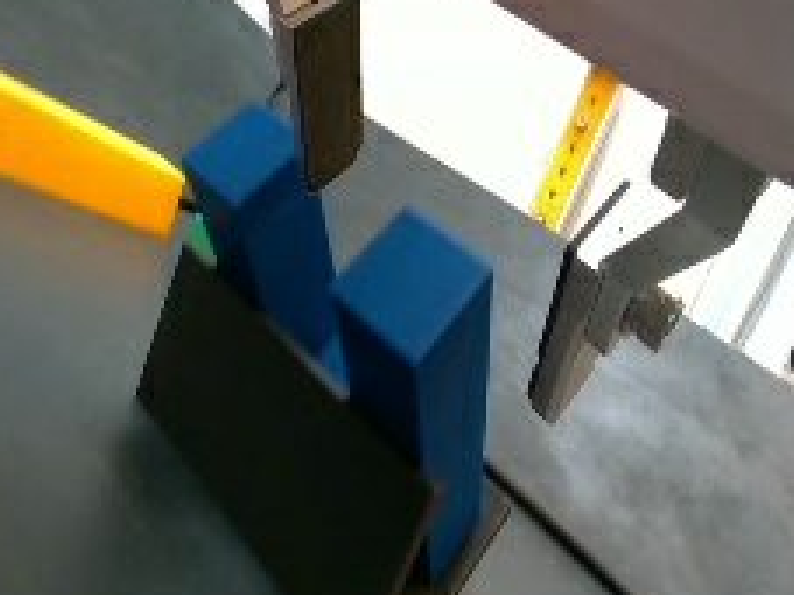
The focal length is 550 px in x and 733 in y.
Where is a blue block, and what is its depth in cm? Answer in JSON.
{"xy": [414, 309], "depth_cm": 13.3}
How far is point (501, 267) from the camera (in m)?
0.48
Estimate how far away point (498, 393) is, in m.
0.41
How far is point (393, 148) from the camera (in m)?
0.57
